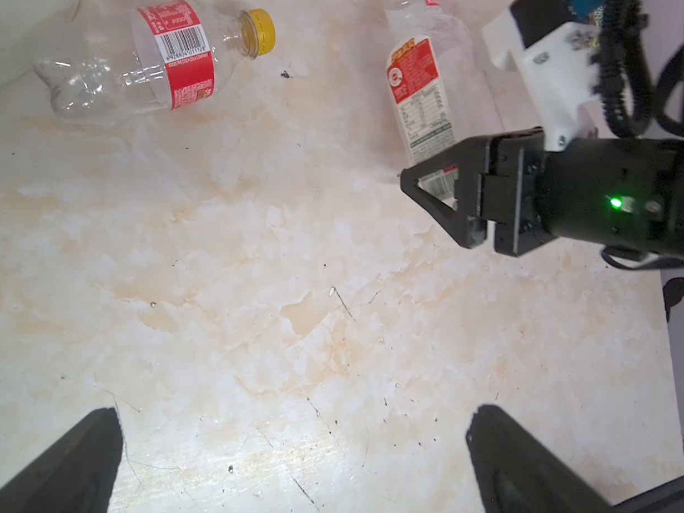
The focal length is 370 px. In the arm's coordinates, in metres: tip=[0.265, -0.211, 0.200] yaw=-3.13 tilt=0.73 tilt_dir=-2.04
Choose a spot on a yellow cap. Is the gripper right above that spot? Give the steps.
Yellow cap: at (262, 20)
Going straight down, the gripper lands at: (186, 339)
Offset right in the picture ≈ 0.039 m
Offset up in the picture ≈ 0.216 m
Picture right, in the arm's axes = (cos(yaw), sin(yaw)) = (cos(-3.13), sin(-3.13)) = (-1.000, -0.012)
Picture up, in the arm's axes = (-sin(yaw), cos(yaw)) = (0.012, -1.000)
Move = offset right * picture right + offset up * picture up = 0.039 * (-1.000, -0.012) + 0.216 * (0.012, -1.000) = (-0.036, -0.216) m
Target = tip + move = (0.265, -0.211) + (-0.036, -0.216) = (0.229, -0.427) m
Distance to move = sqrt((-0.036)^2 + (-0.216)^2) = 0.219 m
Lined up (within 0.02 m)? 0.219 >= 0.02, so no
